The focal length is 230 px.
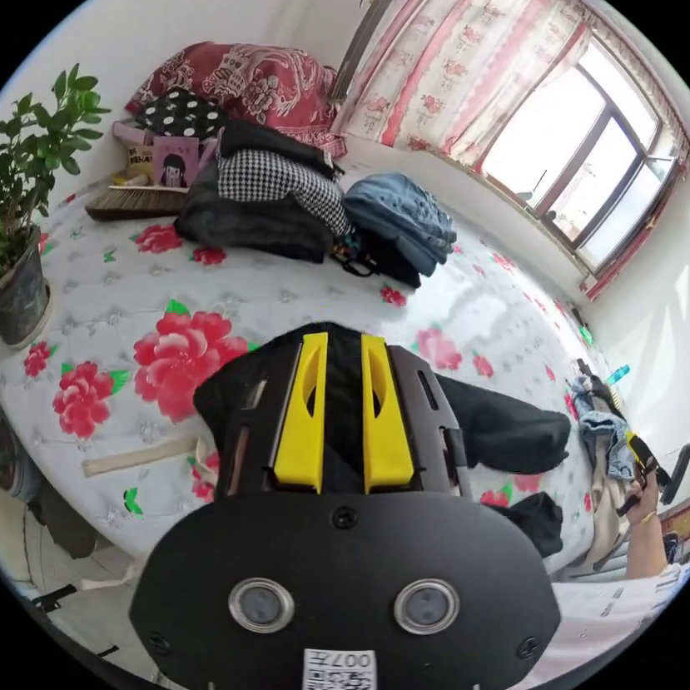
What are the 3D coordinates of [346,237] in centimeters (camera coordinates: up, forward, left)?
(30.3, 62.1, -0.4)

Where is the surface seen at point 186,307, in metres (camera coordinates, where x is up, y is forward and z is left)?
(0.068, 0.379, 0.297)

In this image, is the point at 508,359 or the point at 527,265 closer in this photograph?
the point at 508,359

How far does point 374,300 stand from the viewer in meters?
0.578

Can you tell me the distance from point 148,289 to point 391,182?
26.54 inches

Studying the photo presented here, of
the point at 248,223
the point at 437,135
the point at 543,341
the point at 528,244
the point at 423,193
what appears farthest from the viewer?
the point at 528,244

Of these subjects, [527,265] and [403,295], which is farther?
[527,265]

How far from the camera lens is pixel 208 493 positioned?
0.240m

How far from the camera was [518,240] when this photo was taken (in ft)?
4.900

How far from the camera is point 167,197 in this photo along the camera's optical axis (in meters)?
0.481

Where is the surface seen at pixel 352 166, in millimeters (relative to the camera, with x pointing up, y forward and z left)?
(1158, 1262, -44)

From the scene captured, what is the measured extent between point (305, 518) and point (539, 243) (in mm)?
2345

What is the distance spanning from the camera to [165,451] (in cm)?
24.6

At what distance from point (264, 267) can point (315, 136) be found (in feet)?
3.475

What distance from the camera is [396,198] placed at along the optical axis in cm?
53.1

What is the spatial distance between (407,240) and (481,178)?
140.4cm

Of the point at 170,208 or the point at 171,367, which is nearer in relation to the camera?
the point at 171,367

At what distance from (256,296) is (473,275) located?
0.943 meters

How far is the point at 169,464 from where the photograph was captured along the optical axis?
238 mm

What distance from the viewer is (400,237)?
0.559m

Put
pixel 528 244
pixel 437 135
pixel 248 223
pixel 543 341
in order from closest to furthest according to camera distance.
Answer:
pixel 248 223 < pixel 543 341 < pixel 437 135 < pixel 528 244

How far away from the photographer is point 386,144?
3.824 ft

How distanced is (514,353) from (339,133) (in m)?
1.551
